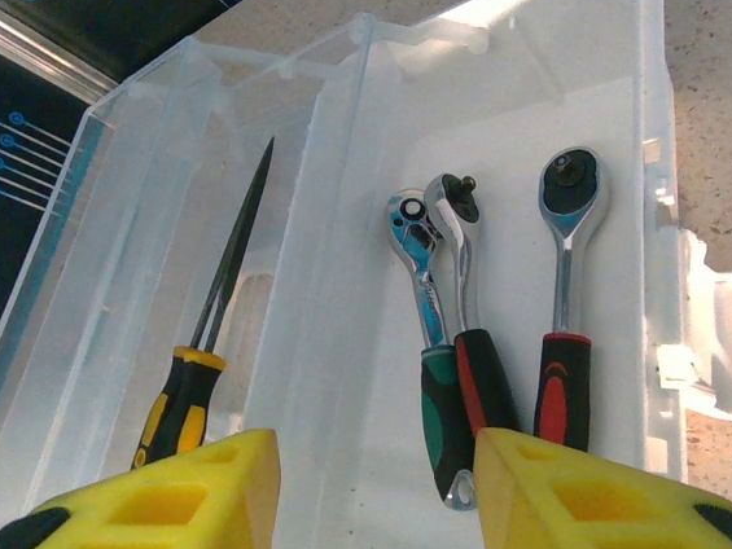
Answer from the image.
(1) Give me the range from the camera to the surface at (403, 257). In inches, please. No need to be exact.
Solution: Maybe 10 inches.
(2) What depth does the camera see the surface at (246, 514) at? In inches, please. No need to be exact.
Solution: Approximately 3 inches.
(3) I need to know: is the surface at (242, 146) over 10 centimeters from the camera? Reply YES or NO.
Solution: YES
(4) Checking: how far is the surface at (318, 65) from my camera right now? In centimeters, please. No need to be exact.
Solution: Approximately 24 centimeters.
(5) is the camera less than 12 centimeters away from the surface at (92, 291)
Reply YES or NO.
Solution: NO
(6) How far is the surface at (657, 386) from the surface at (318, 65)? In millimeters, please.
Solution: That's roughly 196 millimeters.
